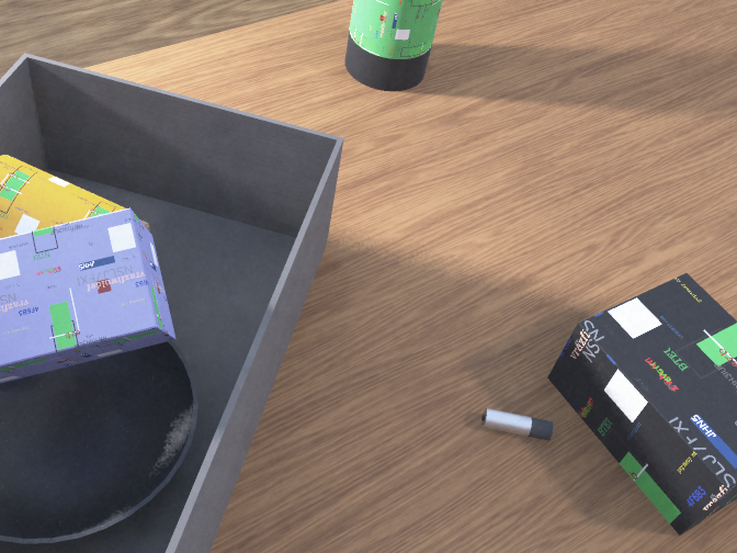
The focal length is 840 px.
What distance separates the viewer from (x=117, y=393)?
590mm

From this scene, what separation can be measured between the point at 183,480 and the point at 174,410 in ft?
0.153

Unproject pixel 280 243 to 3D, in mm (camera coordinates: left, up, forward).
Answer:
(76, 29, 712)

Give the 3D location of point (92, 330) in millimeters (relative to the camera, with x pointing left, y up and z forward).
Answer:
(152, -30, 455)

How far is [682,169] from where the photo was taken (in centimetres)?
86.2

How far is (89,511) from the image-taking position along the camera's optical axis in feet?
1.719

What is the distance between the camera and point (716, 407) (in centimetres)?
58.0

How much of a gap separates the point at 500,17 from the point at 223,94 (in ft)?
1.209

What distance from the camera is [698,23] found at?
1056 millimetres

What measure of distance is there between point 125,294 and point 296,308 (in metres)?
0.194

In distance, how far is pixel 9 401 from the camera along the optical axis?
57.3 cm

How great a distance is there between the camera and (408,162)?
80.8cm

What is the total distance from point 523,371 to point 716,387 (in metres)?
0.141

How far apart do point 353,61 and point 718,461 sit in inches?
20.79

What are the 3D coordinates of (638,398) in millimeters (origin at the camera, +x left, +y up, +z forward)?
(-185, -84, 583)

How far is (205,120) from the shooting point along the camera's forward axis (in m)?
0.646

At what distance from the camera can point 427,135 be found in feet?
2.752
